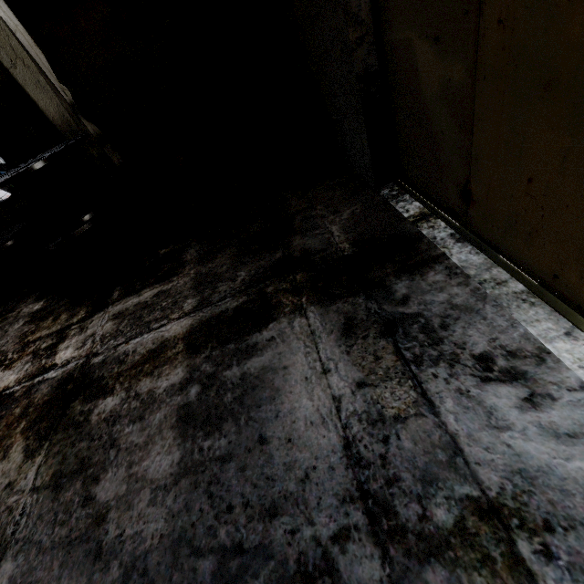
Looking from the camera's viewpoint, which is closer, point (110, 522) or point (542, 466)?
point (542, 466)

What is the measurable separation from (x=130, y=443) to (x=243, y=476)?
1.16 m

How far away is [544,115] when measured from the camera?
5.22 ft

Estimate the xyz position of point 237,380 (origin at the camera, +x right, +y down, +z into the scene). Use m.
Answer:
(-0.47, 0.76, 2.53)

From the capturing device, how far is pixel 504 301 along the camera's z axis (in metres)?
2.17

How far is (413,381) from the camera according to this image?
6.56 ft

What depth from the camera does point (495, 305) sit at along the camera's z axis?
2.17m

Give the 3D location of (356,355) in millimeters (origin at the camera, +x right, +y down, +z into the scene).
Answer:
(504, 497, 2289)

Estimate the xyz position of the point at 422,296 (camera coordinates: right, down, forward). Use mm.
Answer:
(1099, 34, 2451)

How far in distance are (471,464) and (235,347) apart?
198 centimetres

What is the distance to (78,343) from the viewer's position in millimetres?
3842

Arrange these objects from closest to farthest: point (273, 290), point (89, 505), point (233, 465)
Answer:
1. point (233, 465)
2. point (89, 505)
3. point (273, 290)

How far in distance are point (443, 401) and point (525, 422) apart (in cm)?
41

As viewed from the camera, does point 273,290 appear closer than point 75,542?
No

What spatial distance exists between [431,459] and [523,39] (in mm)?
2328

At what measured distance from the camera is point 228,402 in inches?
94.6

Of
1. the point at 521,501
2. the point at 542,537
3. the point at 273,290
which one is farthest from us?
the point at 273,290

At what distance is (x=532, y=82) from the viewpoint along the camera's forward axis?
1.58 metres

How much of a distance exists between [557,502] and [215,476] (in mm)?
1920

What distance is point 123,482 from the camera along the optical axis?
224 cm

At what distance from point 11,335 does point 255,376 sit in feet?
15.7

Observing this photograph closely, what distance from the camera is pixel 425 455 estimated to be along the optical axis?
169cm

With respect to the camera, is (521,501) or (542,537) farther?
(521,501)
